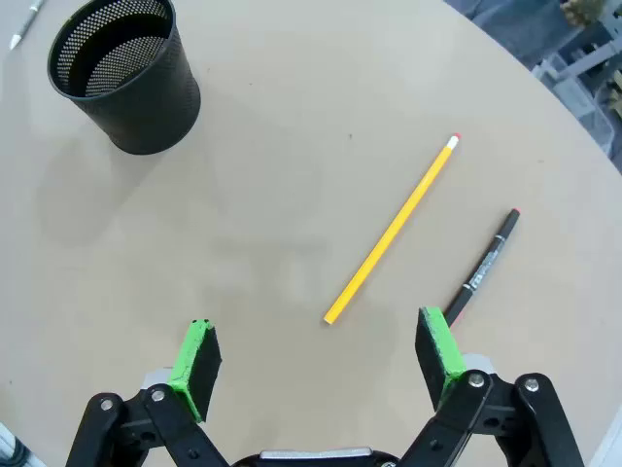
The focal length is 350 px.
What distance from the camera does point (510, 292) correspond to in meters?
0.274

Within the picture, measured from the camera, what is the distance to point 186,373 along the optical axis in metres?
0.099

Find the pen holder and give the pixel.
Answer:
(127, 73)

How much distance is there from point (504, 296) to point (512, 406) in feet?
0.721

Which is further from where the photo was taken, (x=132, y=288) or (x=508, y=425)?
(x=132, y=288)

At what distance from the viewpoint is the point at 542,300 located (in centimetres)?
27.9

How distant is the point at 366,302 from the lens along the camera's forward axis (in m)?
0.255

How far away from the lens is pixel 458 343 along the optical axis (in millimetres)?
263

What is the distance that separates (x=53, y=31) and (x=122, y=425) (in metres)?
0.358

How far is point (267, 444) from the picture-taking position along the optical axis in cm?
23.6

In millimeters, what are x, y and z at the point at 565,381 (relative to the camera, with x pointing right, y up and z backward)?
(263, -144, -279)

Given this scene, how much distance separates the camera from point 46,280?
0.717 ft

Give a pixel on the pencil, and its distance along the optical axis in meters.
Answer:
(391, 231), 0.258 meters

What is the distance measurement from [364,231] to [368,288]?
0.139ft

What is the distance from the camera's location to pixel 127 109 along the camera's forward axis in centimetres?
17.4

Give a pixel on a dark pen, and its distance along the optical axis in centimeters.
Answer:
[483, 268], 26.1 centimeters

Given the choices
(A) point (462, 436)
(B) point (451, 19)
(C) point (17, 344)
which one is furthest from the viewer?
(B) point (451, 19)

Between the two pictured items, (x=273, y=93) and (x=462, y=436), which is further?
(x=273, y=93)

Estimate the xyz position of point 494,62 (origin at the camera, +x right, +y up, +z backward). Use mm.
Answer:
(185, 183, -293)

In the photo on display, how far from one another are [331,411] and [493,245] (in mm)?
184
